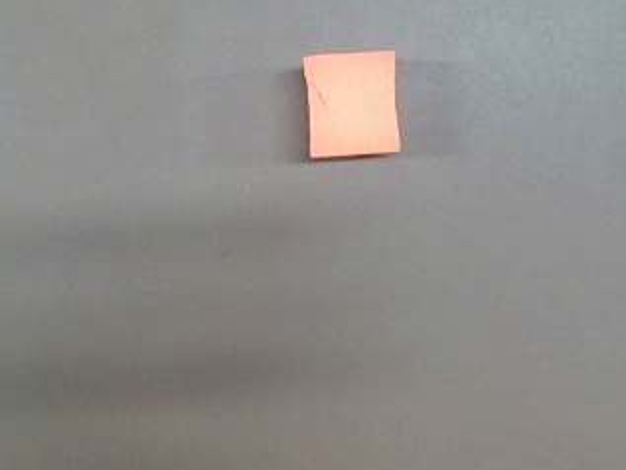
Operator: Tell me the width of the orange block in the real world. Tell me briefly.
Robot: To grasp the orange block, the gripper must open about 2.3 inches.
